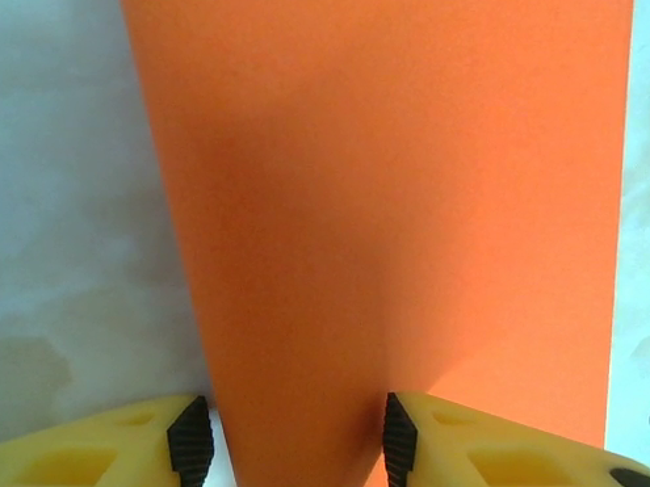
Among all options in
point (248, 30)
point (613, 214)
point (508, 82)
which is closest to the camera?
point (248, 30)

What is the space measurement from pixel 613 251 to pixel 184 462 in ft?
0.325

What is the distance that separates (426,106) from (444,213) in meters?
0.020

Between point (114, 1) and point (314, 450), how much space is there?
0.272 feet

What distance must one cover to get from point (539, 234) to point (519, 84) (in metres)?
0.031

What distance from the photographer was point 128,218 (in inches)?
3.01

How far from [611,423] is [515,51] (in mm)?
99

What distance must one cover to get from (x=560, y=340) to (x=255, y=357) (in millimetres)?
71

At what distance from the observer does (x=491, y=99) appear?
92mm

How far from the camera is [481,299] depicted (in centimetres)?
10.5

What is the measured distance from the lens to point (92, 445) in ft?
0.227

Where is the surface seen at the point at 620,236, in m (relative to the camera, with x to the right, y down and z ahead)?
(0.065, -0.002, 0.117)

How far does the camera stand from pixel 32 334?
7.6 cm

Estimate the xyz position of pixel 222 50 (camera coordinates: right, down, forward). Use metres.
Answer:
(-0.015, -0.028, 0.072)

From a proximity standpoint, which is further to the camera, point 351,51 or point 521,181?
point 521,181

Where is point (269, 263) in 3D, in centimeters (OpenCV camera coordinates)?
(-0.9, 0.3, 8.4)

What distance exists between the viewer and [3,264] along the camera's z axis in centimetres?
7.2

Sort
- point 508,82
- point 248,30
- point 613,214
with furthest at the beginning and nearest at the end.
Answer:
point 613,214
point 508,82
point 248,30

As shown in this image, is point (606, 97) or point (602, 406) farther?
point (602, 406)

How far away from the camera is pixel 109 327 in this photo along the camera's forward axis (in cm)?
8.0

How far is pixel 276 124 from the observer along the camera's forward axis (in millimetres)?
78

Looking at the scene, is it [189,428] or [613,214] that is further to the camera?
[613,214]

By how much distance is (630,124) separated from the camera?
0.356 ft
